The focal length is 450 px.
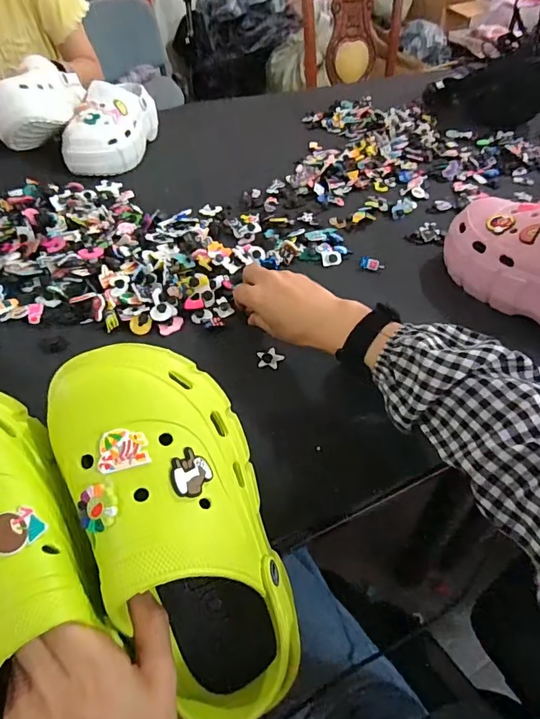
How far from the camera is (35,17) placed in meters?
0.874

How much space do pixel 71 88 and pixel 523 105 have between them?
2.974 feet

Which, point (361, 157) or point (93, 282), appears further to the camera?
point (361, 157)

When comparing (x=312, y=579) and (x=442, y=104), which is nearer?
(x=312, y=579)

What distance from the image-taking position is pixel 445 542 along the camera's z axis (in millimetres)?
666

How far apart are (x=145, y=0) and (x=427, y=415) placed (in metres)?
2.575

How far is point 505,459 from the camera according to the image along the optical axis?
0.285m

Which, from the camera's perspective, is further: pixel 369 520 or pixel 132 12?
pixel 132 12

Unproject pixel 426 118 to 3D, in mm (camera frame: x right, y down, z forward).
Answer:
(334, -515, 955)

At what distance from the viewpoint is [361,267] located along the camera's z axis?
1.934 feet

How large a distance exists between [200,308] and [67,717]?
38.5 centimetres

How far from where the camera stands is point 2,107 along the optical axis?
67.4 centimetres

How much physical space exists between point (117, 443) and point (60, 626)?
0.314 feet

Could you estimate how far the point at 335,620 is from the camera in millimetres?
559

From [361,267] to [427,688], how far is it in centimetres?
54.5

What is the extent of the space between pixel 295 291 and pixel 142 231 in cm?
30.8

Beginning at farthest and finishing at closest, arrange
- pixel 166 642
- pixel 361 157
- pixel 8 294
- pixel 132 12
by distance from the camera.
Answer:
1. pixel 132 12
2. pixel 361 157
3. pixel 8 294
4. pixel 166 642

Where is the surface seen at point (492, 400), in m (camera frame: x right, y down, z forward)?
(0.154, 0.028, 0.310)

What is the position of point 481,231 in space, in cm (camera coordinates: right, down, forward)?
(25.0, -15.2, 52.9)

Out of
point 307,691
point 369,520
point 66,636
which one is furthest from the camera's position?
point 369,520

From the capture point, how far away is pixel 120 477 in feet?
0.845

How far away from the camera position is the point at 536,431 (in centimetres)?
28.7

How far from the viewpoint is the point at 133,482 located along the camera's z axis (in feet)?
0.846
